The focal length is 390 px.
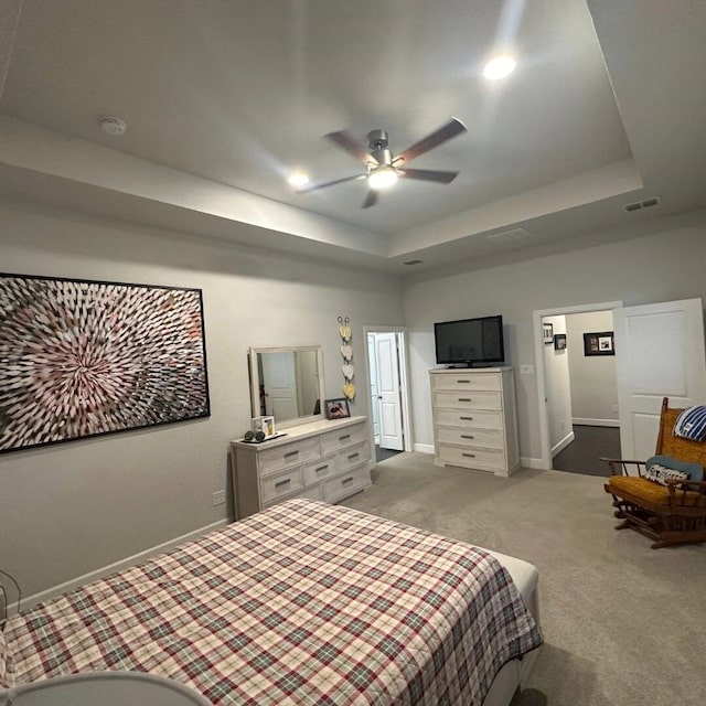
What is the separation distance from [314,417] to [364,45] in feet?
11.3

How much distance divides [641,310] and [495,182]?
6.59 feet

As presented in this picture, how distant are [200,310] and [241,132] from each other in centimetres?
157

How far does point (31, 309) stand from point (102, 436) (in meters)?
0.98

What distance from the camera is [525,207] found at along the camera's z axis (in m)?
3.78

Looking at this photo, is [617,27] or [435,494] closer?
[617,27]

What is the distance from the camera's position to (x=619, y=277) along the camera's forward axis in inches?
167

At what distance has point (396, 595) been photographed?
1.43 metres

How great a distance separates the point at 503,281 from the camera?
5.04m

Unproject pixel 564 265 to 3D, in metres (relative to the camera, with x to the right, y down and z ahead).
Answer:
(2.46, -1.02, 4.59)

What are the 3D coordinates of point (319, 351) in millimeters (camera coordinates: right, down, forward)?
(-393, -19, 4617)

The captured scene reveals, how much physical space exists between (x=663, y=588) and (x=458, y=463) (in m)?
2.69

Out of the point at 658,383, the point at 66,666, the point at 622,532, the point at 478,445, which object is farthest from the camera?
the point at 478,445

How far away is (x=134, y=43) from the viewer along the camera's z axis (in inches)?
68.7

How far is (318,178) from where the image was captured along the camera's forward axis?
3.20m

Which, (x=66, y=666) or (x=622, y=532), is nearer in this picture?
(x=66, y=666)

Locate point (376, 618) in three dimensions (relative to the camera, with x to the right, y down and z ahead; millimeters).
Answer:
(79, 884, 1315)

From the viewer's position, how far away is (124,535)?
9.75ft

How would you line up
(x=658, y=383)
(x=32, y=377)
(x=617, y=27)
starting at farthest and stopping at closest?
1. (x=658, y=383)
2. (x=32, y=377)
3. (x=617, y=27)

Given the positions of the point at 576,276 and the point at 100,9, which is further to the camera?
the point at 576,276

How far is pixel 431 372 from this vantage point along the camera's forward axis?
203 inches

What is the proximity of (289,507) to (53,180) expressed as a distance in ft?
7.99

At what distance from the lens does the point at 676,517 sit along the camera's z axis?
2852 millimetres
